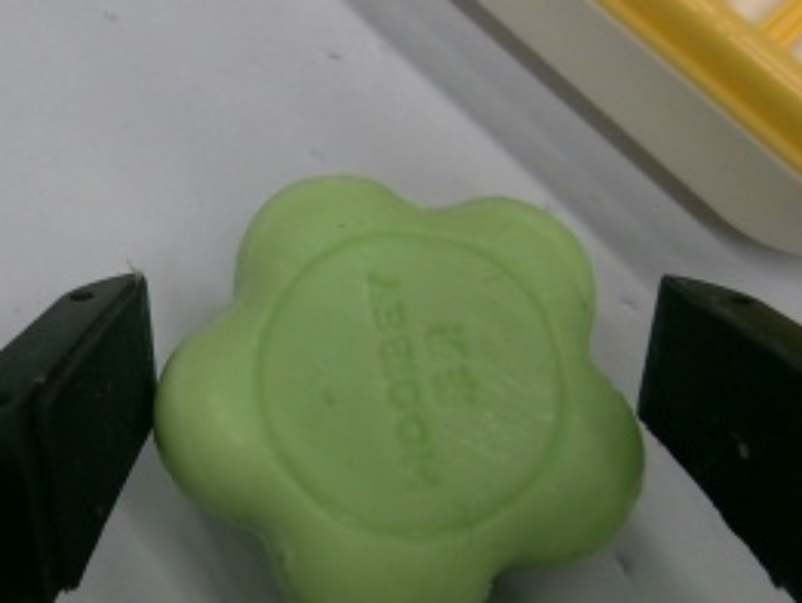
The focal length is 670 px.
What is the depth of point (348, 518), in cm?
7.7
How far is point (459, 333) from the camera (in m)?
0.084
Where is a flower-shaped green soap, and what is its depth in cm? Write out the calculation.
Pixel: (397, 423)
Edges: (251, 229), (564, 559)
Apparent size = sqrt((564 - 251)^2 + (559 - 229)^2) = 455 px
Actual size ≈ 5.8 cm
Depth = focal length * actual size / apparent size = 670 * 5.8 / 455 = 8.5 cm
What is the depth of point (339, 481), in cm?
7.8
